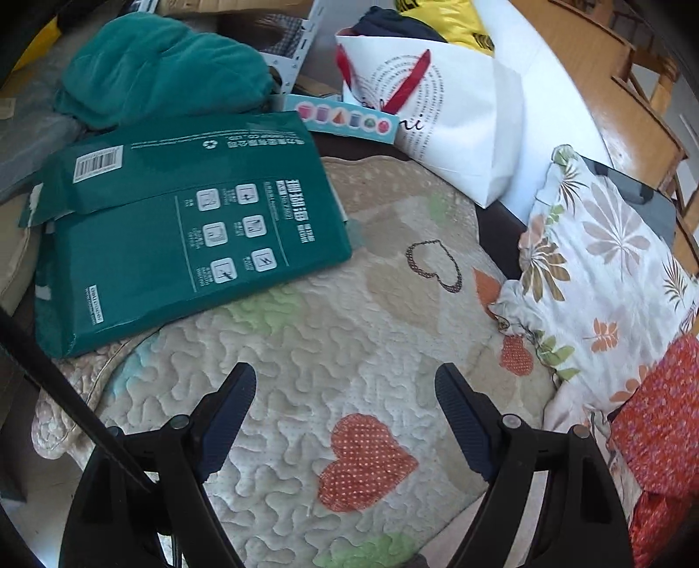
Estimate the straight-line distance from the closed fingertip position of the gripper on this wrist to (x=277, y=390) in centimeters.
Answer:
10.3

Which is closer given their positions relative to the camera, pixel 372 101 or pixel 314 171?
pixel 314 171

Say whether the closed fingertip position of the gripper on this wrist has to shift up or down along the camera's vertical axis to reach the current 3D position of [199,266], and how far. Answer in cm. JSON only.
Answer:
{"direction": "up", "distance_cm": 5.7}

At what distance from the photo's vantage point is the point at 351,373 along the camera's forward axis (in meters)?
0.243

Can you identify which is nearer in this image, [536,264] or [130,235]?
[130,235]

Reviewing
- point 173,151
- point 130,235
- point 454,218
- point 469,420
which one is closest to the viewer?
point 469,420

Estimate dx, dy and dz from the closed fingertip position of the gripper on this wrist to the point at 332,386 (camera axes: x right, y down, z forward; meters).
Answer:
(-0.012, 0.048, 0.097)

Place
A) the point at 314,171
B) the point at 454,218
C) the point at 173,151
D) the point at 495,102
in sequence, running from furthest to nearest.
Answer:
the point at 454,218 > the point at 495,102 > the point at 314,171 > the point at 173,151

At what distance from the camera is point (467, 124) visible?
390mm

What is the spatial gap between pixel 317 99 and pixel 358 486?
0.468 metres

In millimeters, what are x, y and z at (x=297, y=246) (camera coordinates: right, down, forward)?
(-48, -46, 260)

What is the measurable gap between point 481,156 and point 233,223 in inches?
18.42

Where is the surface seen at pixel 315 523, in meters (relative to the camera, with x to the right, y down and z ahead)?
(-0.023, 0.174, 0.147)

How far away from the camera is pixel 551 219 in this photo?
1.275 ft

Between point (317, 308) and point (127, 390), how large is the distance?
0.195 m

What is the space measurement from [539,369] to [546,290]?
5.43 inches

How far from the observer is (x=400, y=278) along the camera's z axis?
0.352m

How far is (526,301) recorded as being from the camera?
1.288ft

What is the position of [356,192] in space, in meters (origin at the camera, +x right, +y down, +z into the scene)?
(0.016, -0.149, 0.379)

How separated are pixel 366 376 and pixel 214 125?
12.17 inches

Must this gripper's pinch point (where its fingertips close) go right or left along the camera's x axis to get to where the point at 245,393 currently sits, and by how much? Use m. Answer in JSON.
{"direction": "left", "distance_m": 0.040}

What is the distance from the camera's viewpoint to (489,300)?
0.411m

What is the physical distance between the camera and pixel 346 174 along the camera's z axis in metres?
0.367

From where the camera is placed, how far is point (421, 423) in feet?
0.782

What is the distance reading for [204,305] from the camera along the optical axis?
209 millimetres

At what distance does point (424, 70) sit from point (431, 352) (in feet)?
1.486
